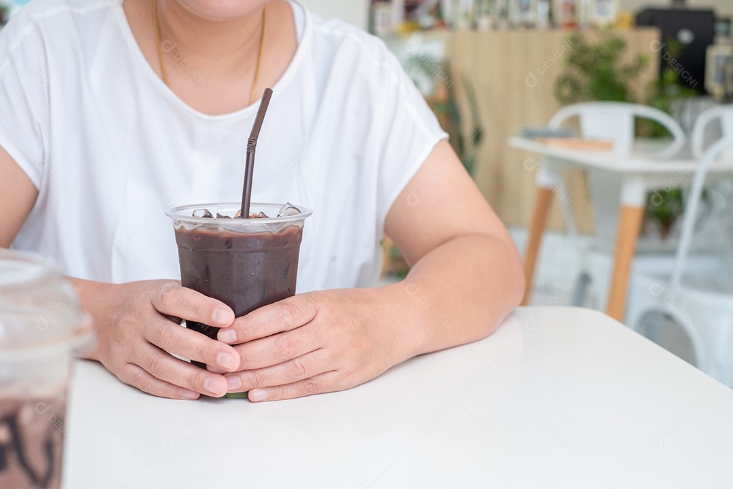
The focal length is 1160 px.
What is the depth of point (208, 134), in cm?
117.1
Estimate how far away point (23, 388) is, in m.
0.633
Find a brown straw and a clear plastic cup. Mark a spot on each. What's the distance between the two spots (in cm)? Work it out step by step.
Brown straw: at (250, 154), depth ≈ 88.3 cm
Clear plastic cup: at (238, 255), depth ≈ 87.4 cm
Offset across the image ≈ 7.7 cm
Depth offset = 88.3 − 87.4 = 0.9 cm
Total distance = √(offset across the image² + depth offset²) = √(7.7² + 0.9²) = 7.8 cm
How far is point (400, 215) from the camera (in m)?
1.217
